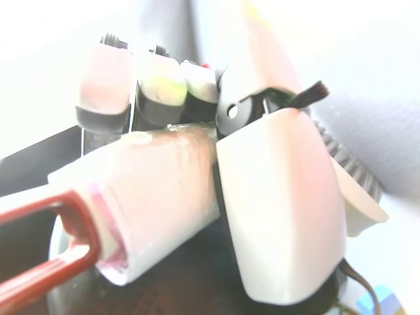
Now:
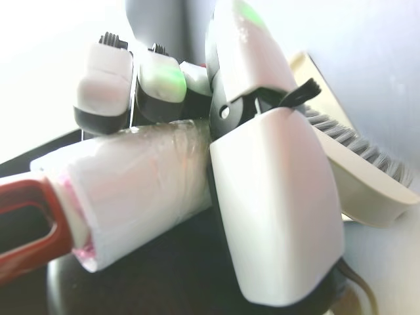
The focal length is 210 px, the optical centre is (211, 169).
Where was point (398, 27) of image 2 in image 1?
[330, 64]
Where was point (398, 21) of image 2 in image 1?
[330, 60]
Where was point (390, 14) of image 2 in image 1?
[325, 53]
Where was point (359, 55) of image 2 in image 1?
[308, 81]
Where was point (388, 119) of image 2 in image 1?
[329, 133]
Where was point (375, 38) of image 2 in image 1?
[317, 70]
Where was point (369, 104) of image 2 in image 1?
[317, 119]
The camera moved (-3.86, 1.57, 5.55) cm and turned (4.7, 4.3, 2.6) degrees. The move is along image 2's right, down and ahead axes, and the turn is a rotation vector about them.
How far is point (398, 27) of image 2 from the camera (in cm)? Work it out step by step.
Same point in image 1: (330, 64)
Lens distortion: too large to triangulate
Depth by eye ≈ 12.3 cm
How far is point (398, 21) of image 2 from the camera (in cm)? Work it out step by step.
Same point in image 1: (330, 60)
Lens distortion: too large to triangulate
Depth by eye ≈ 12.2 cm
